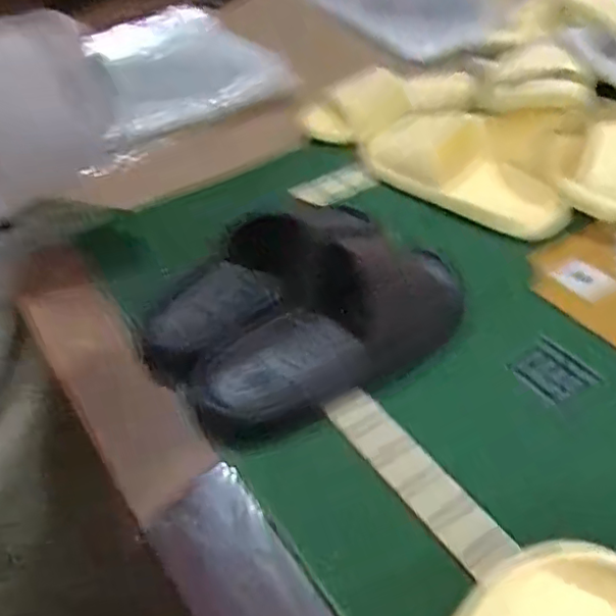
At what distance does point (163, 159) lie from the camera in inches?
36.17

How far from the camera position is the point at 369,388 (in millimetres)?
533

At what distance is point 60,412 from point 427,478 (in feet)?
1.131

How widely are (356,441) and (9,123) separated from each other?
62.3 centimetres

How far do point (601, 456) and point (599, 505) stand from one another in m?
0.039

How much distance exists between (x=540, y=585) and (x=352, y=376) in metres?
0.216

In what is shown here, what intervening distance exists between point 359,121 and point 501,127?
18.6cm

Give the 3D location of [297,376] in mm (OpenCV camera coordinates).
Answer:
(-9, 57, 535)

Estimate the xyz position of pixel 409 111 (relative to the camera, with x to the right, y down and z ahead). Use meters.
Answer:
(0.132, -0.256, 0.838)

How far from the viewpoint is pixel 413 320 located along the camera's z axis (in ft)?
1.843

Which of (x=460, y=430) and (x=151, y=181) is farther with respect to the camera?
(x=151, y=181)

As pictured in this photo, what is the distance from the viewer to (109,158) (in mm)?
863

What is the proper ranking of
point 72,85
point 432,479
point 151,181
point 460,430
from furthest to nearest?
point 151,181 → point 72,85 → point 460,430 → point 432,479

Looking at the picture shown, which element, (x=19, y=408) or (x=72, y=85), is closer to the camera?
(x=19, y=408)

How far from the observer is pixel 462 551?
0.431 meters

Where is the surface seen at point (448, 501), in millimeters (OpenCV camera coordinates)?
(99, 137, 455)

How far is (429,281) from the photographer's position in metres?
0.574

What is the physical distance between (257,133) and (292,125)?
5.1cm

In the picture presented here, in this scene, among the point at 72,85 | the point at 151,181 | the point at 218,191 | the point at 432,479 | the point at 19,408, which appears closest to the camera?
the point at 432,479

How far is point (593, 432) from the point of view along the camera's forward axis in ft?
1.722

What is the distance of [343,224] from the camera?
0.710 m

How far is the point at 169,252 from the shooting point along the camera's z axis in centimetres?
81.5

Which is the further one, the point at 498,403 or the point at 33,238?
the point at 33,238
